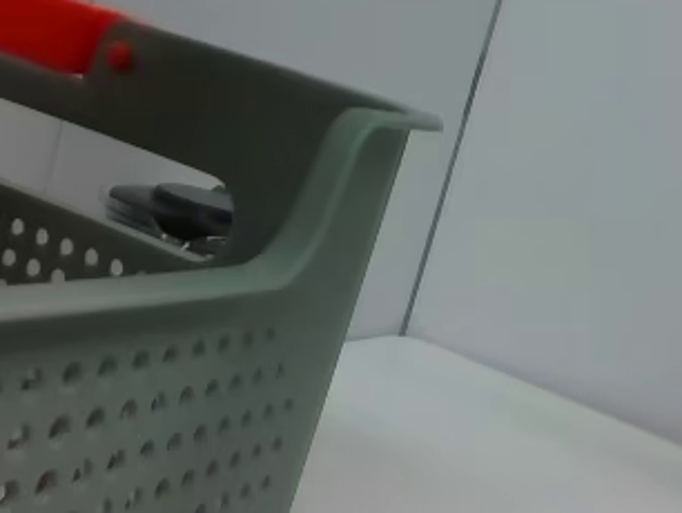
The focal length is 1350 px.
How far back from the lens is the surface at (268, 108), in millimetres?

385

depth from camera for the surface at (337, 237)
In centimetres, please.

31.4

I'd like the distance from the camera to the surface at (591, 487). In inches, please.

28.9

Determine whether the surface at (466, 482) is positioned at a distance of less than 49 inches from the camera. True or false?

true

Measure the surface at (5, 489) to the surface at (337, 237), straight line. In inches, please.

4.1

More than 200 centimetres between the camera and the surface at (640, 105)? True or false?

false

